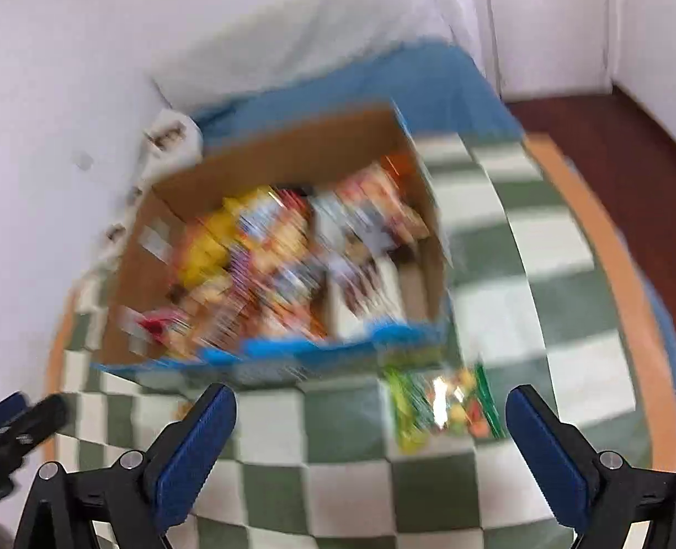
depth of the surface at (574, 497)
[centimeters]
5.1 centimeters.
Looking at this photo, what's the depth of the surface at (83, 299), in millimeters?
508 millimeters.
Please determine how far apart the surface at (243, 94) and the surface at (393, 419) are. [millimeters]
1780 millimeters.
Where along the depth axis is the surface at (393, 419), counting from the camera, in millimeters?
279 millimeters.
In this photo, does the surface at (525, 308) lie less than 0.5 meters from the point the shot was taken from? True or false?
True.
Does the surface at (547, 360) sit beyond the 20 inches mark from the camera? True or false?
False.
